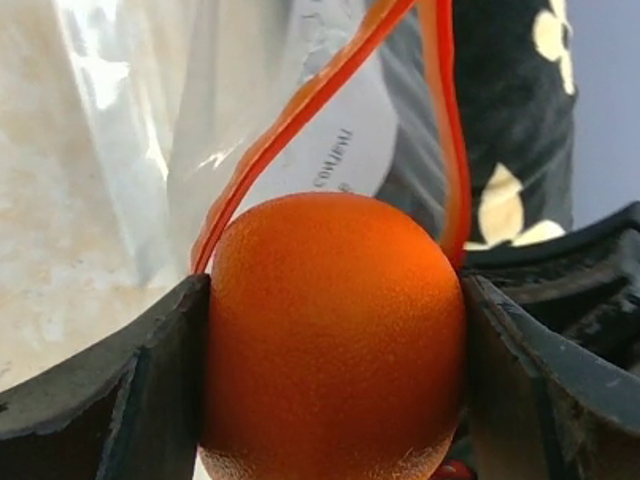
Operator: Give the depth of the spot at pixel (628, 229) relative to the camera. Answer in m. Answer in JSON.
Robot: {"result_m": 0.177}
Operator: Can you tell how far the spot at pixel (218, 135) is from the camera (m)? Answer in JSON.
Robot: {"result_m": 0.442}
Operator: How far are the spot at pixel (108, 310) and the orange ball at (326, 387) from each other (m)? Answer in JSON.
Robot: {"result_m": 0.260}
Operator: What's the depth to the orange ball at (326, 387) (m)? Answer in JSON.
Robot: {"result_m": 0.113}
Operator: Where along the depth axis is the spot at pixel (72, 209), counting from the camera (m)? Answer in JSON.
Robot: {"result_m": 0.327}
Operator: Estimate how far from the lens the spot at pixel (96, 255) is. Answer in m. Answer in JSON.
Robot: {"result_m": 0.340}
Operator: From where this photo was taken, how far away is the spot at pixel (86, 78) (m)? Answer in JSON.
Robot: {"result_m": 0.338}
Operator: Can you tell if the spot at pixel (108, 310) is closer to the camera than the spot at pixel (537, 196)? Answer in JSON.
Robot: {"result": true}
